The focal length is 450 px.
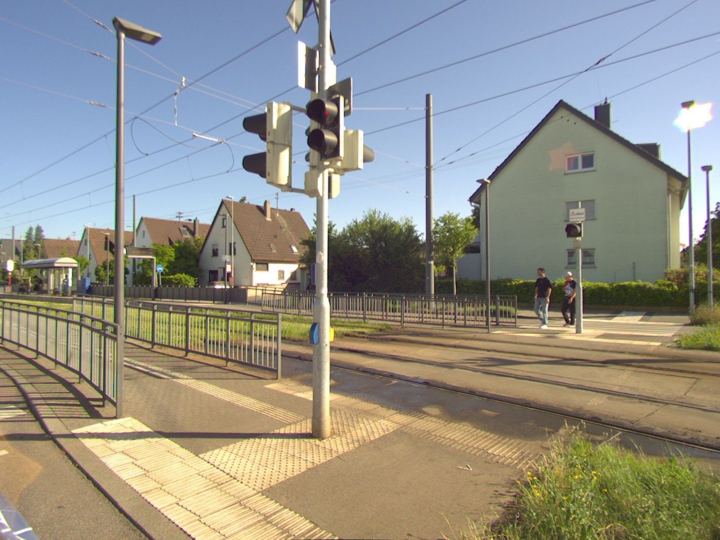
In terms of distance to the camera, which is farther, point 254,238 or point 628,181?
point 254,238

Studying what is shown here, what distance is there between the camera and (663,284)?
67.1 feet

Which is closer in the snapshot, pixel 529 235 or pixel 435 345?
pixel 435 345

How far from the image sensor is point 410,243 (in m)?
28.2

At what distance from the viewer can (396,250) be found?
28.2 metres

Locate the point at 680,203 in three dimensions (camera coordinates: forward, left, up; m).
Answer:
(27.83, -19.27, 3.92)

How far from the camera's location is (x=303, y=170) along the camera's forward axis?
173 inches

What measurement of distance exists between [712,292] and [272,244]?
37992 mm

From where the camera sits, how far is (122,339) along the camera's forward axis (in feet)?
34.3

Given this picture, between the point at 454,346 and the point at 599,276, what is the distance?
65.5 feet

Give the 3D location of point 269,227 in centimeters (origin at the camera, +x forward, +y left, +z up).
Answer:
(5023, 1025, 465)

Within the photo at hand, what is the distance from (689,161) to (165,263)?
3886 centimetres

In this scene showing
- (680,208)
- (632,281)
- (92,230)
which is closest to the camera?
(632,281)

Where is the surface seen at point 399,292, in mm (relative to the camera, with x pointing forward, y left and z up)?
(28104, -2447, -1353)

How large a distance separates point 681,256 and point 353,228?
20016mm

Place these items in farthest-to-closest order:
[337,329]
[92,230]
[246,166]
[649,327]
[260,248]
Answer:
1. [92,230]
2. [260,248]
3. [649,327]
4. [337,329]
5. [246,166]

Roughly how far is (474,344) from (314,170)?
753 cm

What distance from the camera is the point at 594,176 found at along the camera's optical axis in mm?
26561

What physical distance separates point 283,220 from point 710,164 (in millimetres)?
43011

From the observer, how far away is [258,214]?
1993 inches

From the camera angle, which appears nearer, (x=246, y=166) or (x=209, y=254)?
(x=246, y=166)

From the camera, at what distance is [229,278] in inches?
1815

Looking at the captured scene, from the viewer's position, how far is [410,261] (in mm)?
28046
